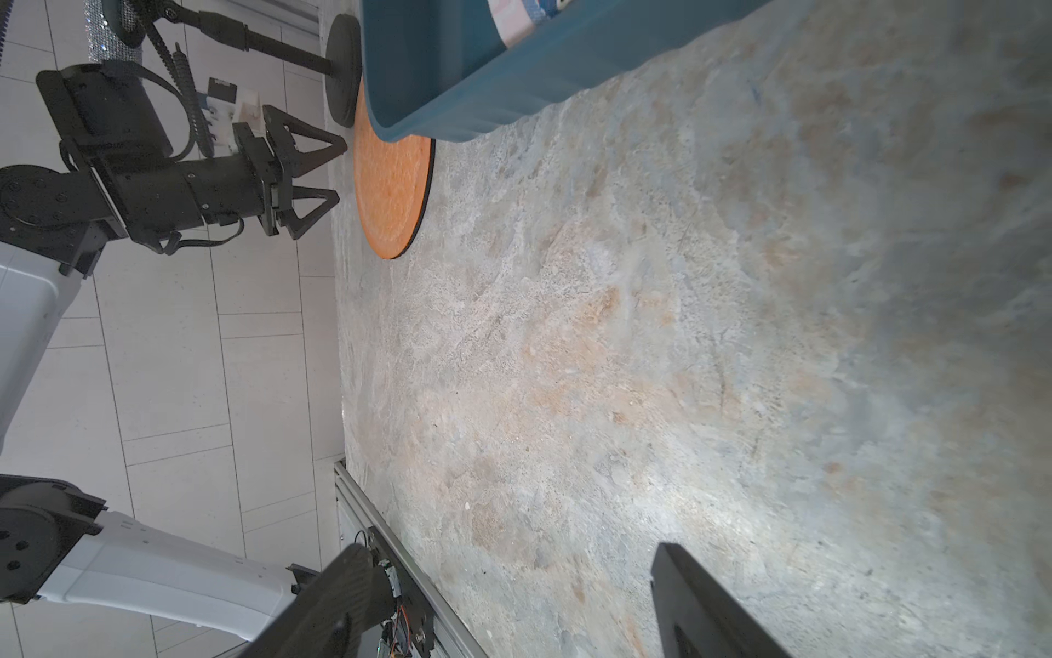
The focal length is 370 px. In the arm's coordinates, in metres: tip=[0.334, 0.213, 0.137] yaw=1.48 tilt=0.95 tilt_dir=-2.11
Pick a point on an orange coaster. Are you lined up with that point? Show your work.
Orange coaster: pixel (392, 168)
Where the gripper would land if it went straight down: (720, 447)
Error right in the image ≈ -0.341 m
Error up in the image ≈ 0.201 m
Image right, in the arm's axes = (cos(yaw), sin(yaw)) = (cos(1.48), sin(1.48)) = (0.091, 0.996)
Image up, in the arm's axes = (-sin(yaw), cos(yaw)) = (-0.996, 0.091)
Move = error right · image right + error up · image up = -0.341 · (0.091, 0.996) + 0.201 · (-0.996, 0.091) = (-0.231, -0.321) m
Target = tip + move = (0.334, 0.213) + (-0.231, -0.321) = (0.103, -0.108) m
Distance to move = √((-0.231)² + (-0.321)²) = 0.395 m
Lined up (within 0.02 m)? 0.395 ≥ 0.02, so no
